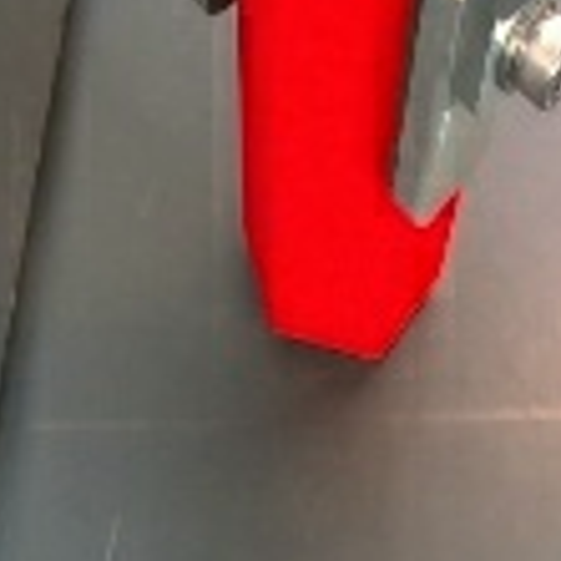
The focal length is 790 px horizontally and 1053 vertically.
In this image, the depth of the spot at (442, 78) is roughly 11.9 cm.
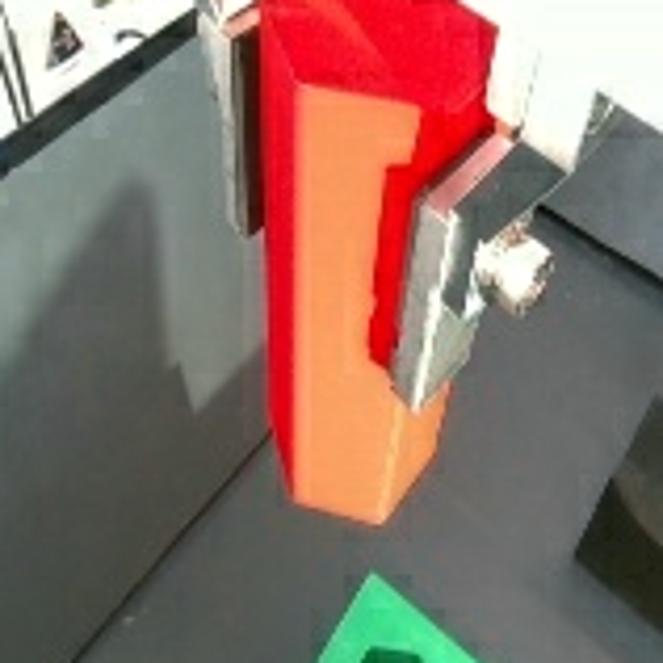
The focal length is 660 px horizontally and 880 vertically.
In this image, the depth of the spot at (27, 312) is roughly 39.6 cm.
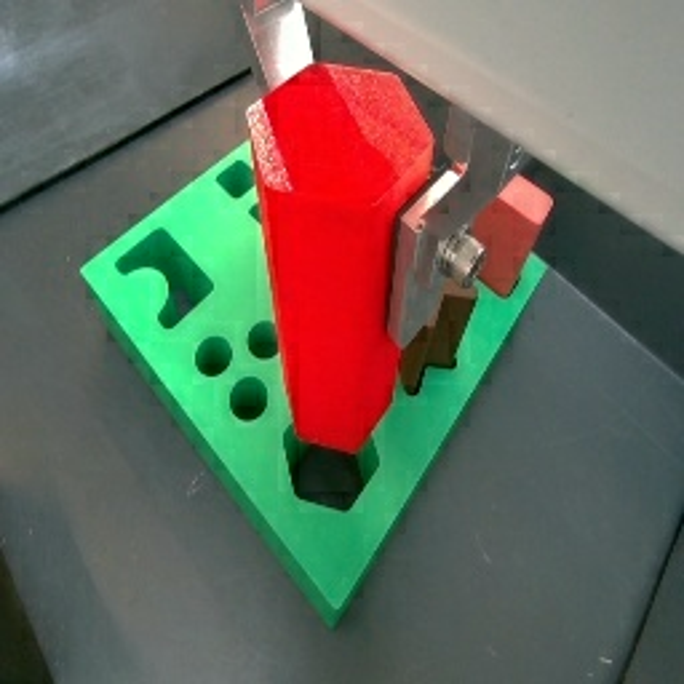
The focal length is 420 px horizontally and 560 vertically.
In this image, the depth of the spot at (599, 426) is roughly 30.1 cm.
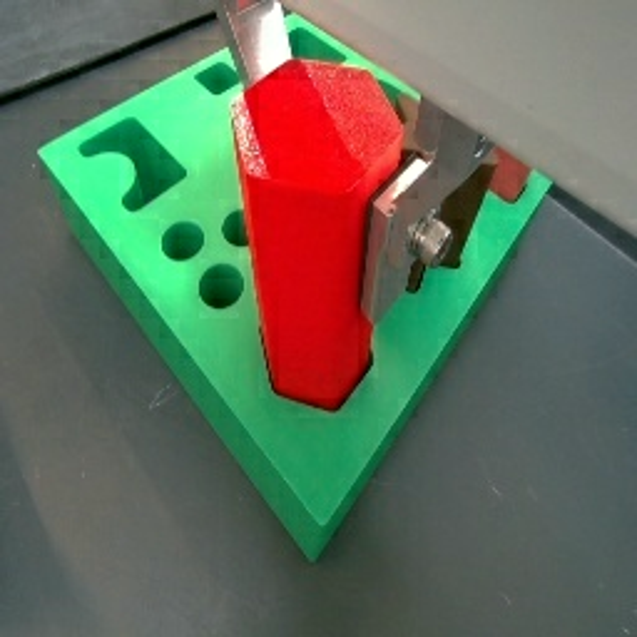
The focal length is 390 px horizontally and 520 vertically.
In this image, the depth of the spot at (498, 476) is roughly 20.8 cm.
